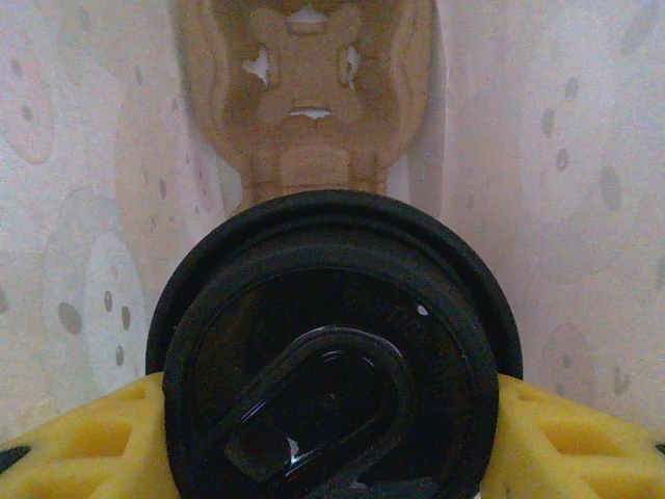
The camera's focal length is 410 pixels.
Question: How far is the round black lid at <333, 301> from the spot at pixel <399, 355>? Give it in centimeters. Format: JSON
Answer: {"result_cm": 1.6}

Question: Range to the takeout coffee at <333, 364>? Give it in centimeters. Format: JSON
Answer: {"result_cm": 7.8}

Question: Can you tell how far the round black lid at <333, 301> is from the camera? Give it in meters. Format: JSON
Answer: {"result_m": 0.078}

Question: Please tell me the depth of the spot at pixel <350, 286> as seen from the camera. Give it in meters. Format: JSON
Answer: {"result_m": 0.077}

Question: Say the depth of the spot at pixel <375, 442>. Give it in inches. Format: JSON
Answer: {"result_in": 3.1}

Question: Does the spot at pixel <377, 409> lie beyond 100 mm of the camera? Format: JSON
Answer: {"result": false}

